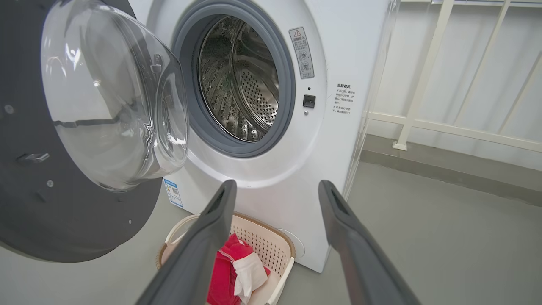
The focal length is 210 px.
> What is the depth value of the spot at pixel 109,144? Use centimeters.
25.6 cm
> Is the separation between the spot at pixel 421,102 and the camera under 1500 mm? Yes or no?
Yes
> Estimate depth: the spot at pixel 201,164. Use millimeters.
590 mm
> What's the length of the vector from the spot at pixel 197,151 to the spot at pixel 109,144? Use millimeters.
331 mm
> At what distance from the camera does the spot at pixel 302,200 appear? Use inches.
18.0 in
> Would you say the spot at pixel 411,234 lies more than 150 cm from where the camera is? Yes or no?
No
